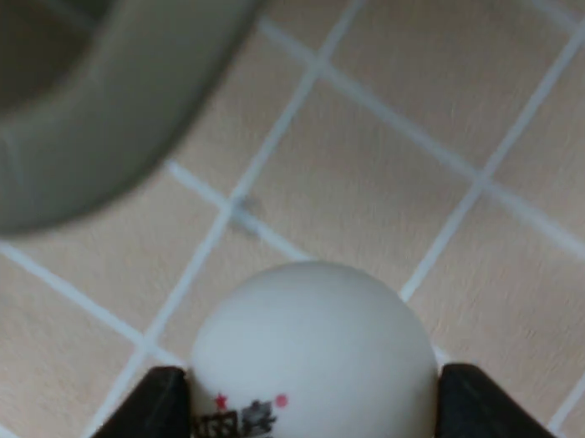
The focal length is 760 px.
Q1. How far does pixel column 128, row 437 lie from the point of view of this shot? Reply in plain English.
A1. The estimated depth of pixel column 128, row 437 from the camera is 9.1 centimeters.

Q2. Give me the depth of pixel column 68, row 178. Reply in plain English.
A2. The camera is separated from pixel column 68, row 178 by 9.8 centimeters.

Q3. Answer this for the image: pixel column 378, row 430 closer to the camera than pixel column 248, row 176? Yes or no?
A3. yes

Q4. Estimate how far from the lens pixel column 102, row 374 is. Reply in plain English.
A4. The distance from the camera to pixel column 102, row 374 is 19.3 centimeters.

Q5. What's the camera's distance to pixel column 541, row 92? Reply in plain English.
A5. Seen from the camera, pixel column 541, row 92 lies at a depth of 18.3 centimeters.

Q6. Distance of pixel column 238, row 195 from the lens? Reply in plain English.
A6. Relative to the camera, pixel column 238, row 195 sits at a depth of 18.8 centimeters.

